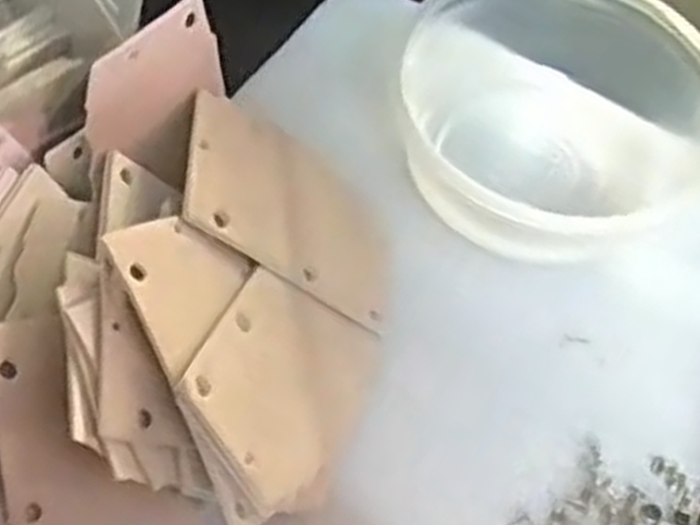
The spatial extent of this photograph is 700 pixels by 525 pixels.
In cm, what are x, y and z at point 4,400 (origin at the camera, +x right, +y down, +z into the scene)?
(-8.7, 3.5, 25.0)

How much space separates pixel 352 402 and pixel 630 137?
16.8 centimetres

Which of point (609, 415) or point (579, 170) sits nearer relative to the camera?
point (609, 415)

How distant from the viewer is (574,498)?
315mm

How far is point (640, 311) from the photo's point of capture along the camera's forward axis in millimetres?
360

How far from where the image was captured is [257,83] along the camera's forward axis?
387mm

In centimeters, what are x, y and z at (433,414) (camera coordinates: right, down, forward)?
(2.6, 4.8, 32.5)

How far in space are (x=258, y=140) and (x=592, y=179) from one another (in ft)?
0.447

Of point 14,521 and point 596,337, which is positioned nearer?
point 14,521

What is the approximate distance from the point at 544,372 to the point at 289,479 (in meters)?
0.108

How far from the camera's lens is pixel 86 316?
9.99 inches

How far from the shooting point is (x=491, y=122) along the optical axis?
39.3 cm

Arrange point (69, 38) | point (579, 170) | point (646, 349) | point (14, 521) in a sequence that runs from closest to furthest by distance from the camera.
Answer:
point (14, 521)
point (69, 38)
point (646, 349)
point (579, 170)

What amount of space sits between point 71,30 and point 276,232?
90mm

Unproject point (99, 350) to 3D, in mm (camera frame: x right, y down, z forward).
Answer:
(-63, 22, 252)

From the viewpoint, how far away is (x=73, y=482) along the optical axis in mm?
258

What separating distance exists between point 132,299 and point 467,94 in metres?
0.184

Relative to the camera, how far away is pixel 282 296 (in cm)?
30.3

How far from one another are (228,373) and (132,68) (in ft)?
0.301

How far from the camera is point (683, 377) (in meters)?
0.345

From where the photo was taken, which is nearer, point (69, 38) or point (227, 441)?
point (227, 441)

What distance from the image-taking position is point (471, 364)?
1.113 ft

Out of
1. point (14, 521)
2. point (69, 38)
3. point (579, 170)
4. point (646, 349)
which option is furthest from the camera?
point (579, 170)
